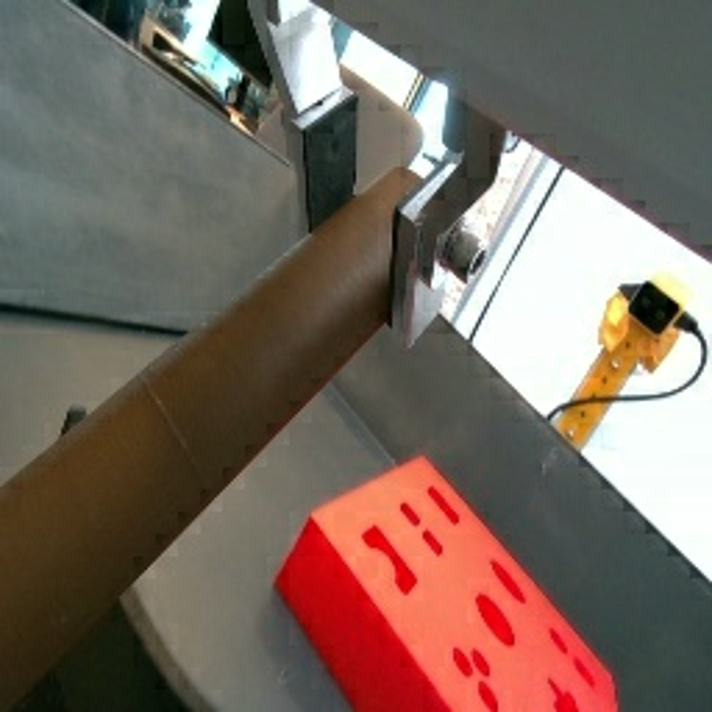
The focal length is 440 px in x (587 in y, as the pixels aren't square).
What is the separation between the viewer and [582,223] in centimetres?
58.6

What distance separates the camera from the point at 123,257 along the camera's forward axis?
387 millimetres

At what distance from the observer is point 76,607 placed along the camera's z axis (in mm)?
94

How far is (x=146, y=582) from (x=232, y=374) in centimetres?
17.8

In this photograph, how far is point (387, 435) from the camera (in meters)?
0.562

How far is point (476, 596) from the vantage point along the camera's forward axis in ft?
1.128

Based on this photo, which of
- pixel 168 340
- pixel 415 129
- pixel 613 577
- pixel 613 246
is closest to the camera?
pixel 168 340

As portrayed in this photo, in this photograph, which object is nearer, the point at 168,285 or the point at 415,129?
the point at 168,285

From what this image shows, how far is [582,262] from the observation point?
585mm

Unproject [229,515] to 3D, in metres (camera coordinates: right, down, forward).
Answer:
(-0.085, 0.087, 0.312)

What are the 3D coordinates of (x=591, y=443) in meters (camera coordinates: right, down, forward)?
(0.310, 0.084, 0.549)

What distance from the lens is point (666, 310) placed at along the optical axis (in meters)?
0.478

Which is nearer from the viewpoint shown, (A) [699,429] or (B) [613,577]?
(B) [613,577]

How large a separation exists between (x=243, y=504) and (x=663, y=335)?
1.569 ft

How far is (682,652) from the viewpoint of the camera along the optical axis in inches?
16.71

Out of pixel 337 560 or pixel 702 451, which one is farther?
pixel 702 451

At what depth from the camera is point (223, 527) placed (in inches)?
11.86

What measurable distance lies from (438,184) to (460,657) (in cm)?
24.9

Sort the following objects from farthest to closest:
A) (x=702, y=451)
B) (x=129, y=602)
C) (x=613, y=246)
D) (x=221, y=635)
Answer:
1. (x=613, y=246)
2. (x=702, y=451)
3. (x=221, y=635)
4. (x=129, y=602)

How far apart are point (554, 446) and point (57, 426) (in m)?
0.481

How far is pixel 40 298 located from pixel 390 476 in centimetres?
30.0

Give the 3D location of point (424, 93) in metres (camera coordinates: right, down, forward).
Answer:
(0.562, -1.455, 3.186)
